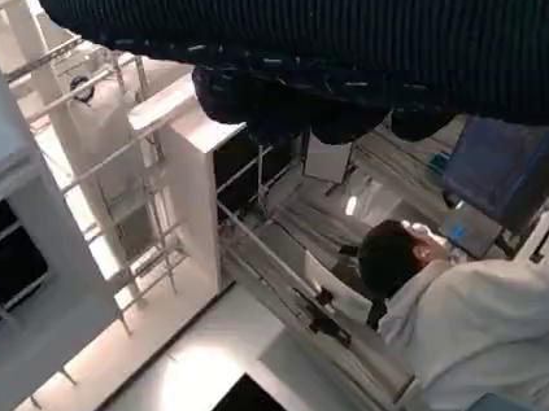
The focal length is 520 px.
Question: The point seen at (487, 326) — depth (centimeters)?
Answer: 103.8

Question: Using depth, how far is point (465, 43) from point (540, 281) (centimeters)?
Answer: 103.9

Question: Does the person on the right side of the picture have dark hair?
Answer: Yes, the hair is dark.

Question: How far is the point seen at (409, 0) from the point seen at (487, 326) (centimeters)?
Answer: 109.1

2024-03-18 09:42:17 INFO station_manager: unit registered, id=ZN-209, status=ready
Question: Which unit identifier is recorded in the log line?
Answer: ZN-209

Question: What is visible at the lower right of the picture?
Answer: A person in light-coloured clothing

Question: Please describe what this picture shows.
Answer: The picture shows a tilted view of a bright indoor workspace with metal frames and pale panels, a dark-haired person in light-coloured clothing at the right, another figure in white at the upper left, and dark ribbed material across the top.

